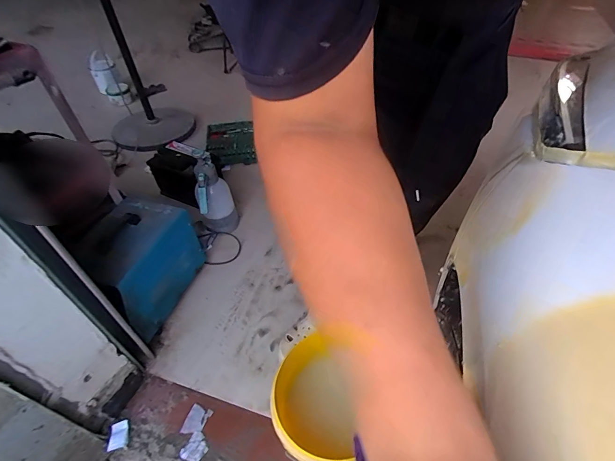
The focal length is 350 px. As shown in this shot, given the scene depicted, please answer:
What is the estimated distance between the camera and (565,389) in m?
0.178

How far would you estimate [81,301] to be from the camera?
0.756 meters

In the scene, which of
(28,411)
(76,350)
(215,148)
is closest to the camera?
(28,411)

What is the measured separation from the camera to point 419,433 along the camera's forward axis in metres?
0.149

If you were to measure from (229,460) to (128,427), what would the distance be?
0.264m

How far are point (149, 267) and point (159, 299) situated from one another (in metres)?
0.118

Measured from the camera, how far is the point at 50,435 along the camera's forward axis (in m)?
0.731

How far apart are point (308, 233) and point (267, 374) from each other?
33.82 inches

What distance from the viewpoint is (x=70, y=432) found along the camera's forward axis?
77.9 centimetres

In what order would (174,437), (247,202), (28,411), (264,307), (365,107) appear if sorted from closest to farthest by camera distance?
(365,107), (28,411), (174,437), (264,307), (247,202)

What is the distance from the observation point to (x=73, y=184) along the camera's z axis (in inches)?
51.44

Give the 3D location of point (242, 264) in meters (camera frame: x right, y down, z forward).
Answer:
(-0.221, 0.118, 1.235)

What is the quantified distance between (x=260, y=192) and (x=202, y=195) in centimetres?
32.0

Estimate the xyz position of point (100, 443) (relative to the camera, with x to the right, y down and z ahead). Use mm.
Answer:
(-475, 493, 851)

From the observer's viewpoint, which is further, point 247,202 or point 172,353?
point 247,202

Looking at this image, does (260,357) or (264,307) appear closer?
(260,357)

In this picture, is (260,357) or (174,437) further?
(260,357)

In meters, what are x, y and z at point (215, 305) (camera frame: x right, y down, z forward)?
(-0.283, 0.236, 1.121)

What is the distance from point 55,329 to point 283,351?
0.508m

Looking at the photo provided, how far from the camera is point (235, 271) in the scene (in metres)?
1.216

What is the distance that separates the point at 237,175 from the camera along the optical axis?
157.4 centimetres

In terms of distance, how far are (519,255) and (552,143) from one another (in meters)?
0.156

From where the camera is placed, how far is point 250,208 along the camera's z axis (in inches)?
54.63
